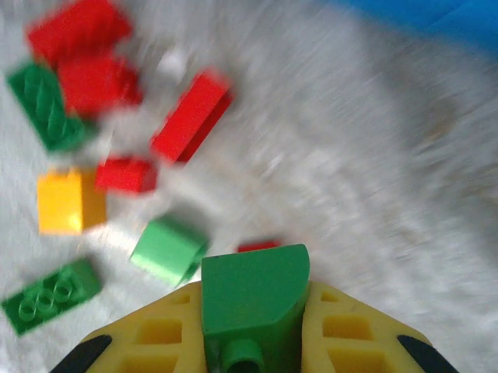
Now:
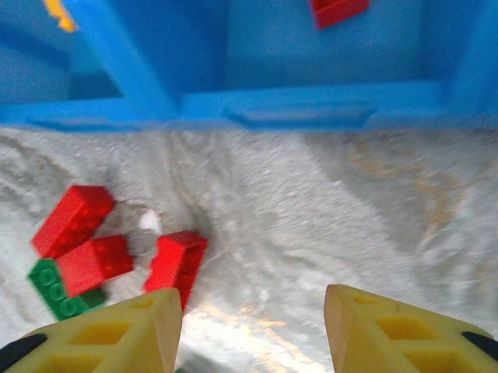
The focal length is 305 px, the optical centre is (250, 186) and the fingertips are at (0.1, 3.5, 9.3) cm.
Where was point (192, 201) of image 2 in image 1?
[231, 52]
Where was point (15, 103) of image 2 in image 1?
out of view
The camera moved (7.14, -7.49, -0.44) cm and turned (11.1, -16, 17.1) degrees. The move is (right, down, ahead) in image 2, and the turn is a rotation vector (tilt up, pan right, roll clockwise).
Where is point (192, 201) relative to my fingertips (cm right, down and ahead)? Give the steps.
In image 1: (231, 52)
Lens distortion: small
With the camera's turn undone = (231, 52) rotated by (-11.1, 16, -17.1) degrees = (286, 115)
Disparity in x = 286 - 192 = 94 px
Pixels from centre = 286 - 250 = 36 px
Depth = (focal length * move right - pixels from centre * move ahead) / disparity = (305 * 7.14 - 36 * (-0.44)) / 94 = (2177.7 - (-15.84)) / 94 = 2193.54 / 94 = 23.3 cm
Right of the camera = (x - centre x) * depth / focal length = (192 - 250) * 23.3 / 305 = -4.4 cm
Down from the camera = (y - centre y) * depth / focal length = (201 - 186) * 23.3 / 305 = 1.1 cm
From the fingertips = (right, down, depth) - fingertips = (-4.4, 1.1, 23.3) - (0.1, 3.5, 9.3) = (-4.5, -2.4, 14.0) cm
Would closing now pinch that exact spot? no
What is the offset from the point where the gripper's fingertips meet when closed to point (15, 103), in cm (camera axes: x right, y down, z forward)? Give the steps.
In image 1: out of view, so can't triangulate
Depth by eye: about 22.3 cm
Right of the camera: about -17.4 cm
Down from the camera: about -6.2 cm
From the fingertips = (right, down, depth) - fingertips = (-17.4, -6.2, 22.3) - (0.1, 3.5, 9.3) = (-17.5, -9.7, 13.0) cm
Would closing now pinch that exact spot? no
